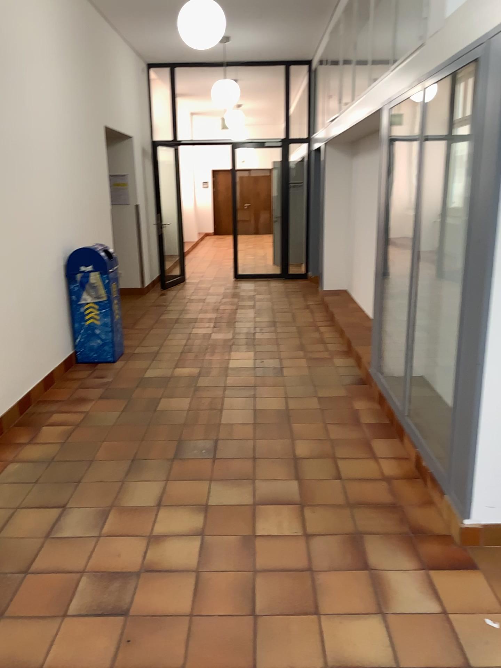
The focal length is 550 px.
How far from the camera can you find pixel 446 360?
11.8 feet

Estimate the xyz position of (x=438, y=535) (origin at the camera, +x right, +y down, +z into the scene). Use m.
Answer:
(0.89, 0.98, 2.61)

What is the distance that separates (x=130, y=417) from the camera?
3.93 m

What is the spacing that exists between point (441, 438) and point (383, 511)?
0.62 metres

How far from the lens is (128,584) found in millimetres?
2303

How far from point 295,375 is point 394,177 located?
1785mm

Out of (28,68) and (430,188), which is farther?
(28,68)

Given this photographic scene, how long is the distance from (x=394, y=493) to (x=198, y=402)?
5.62ft

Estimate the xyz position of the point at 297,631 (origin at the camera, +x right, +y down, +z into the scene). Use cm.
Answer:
(18, 113, 205)

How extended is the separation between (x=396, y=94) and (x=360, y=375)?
2218 mm

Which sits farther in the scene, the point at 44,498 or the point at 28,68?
the point at 28,68

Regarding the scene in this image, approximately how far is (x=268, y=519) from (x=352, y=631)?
778 mm

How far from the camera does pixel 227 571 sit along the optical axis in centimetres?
237

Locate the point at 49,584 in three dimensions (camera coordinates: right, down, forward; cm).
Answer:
(-83, 108, 231)

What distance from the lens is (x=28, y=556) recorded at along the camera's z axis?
8.20 feet

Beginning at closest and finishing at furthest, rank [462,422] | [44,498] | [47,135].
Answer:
[462,422]
[44,498]
[47,135]

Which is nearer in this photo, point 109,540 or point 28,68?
point 109,540

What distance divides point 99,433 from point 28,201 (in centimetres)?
183

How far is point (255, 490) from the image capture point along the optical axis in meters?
3.00

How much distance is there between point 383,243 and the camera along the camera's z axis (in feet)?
13.7

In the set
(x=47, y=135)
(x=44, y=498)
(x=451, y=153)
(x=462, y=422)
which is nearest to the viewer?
(x=462, y=422)

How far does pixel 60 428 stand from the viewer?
379cm

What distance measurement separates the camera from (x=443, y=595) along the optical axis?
222 cm
